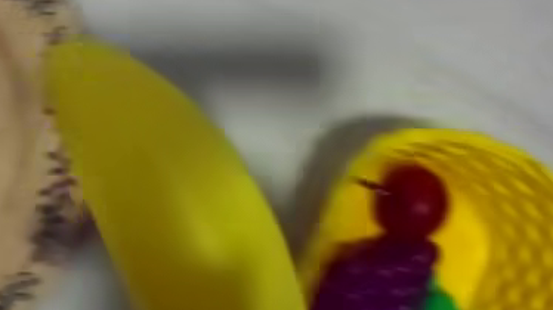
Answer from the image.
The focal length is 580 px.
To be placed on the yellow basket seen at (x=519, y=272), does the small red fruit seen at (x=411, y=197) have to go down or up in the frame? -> Down.
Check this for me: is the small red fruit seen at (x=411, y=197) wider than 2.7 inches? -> No.
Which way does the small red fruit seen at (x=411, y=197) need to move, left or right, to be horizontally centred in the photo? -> Left.
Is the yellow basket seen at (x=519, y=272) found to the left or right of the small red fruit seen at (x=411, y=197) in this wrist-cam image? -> Right.
